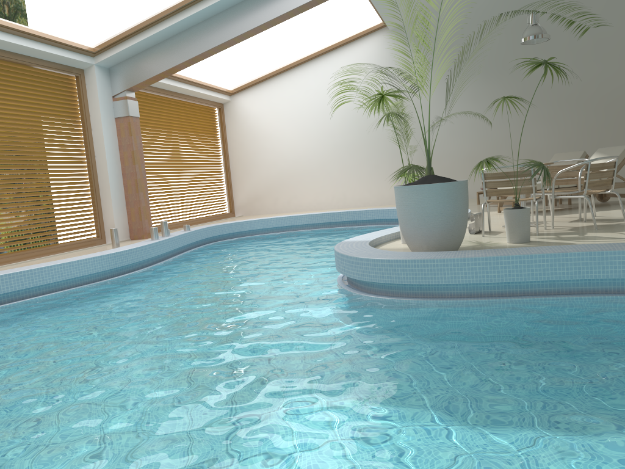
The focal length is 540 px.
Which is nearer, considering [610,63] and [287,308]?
[287,308]

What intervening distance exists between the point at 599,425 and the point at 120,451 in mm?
1881

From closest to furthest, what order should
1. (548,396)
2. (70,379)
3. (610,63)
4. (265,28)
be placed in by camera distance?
1. (548,396)
2. (70,379)
3. (265,28)
4. (610,63)

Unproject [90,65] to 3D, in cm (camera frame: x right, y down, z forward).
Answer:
(-375, -286, 915)

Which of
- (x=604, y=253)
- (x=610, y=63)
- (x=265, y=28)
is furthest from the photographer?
(x=610, y=63)

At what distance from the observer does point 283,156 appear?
14024mm

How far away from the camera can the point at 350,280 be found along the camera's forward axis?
519 cm

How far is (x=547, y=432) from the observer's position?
6.68ft

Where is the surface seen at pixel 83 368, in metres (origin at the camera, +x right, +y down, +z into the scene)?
(-1.42, 0.83, 3.35)

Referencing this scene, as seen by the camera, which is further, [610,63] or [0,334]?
[610,63]

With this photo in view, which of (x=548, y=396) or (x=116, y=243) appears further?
(x=116, y=243)

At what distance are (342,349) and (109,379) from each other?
1.35 metres

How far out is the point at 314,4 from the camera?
8543 millimetres

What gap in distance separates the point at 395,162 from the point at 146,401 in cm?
1118

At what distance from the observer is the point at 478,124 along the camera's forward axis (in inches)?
494

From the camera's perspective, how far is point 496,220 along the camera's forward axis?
7.43 metres

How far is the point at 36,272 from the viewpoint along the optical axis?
609cm

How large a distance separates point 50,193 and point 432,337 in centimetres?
743

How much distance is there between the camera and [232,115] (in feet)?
46.9

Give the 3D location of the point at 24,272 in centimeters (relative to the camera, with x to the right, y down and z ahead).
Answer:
(-318, 42, 598)

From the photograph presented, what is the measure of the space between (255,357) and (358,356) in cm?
63

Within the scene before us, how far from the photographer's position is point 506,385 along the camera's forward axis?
250 cm

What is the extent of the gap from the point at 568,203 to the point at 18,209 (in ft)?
28.1
